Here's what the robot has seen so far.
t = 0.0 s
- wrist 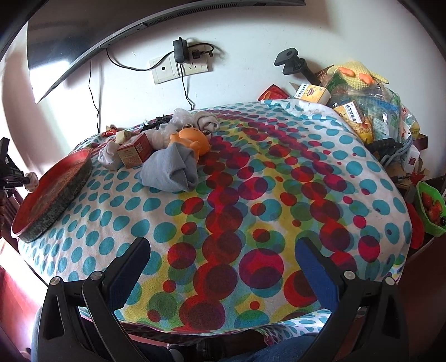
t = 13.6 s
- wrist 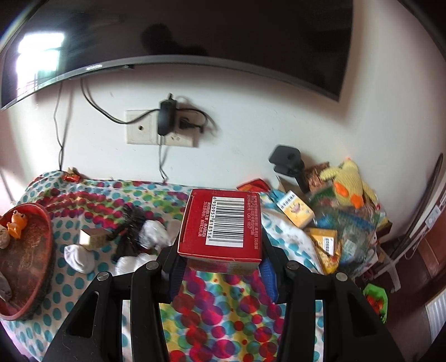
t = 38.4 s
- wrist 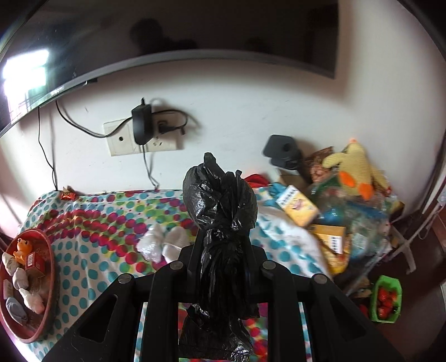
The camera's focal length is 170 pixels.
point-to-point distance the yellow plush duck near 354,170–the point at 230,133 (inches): 12
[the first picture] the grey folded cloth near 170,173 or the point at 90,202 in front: grey folded cloth near 170,173
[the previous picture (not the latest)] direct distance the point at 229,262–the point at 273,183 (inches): 17
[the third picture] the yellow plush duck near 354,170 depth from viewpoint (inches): 12
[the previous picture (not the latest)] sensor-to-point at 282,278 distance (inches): 3
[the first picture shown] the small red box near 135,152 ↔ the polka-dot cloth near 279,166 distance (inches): 9
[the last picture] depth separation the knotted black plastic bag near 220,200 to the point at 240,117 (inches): 9
